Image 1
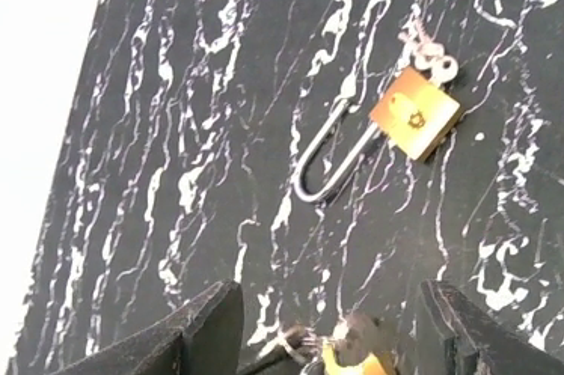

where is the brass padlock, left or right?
right
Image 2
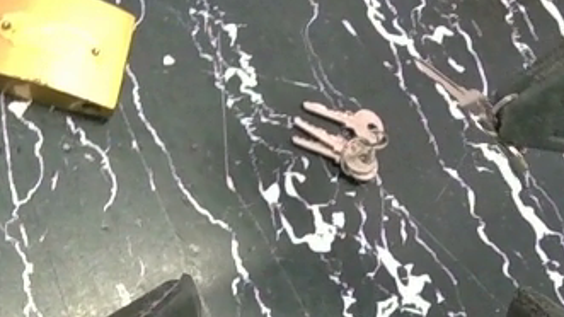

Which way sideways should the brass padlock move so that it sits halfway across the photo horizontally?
right
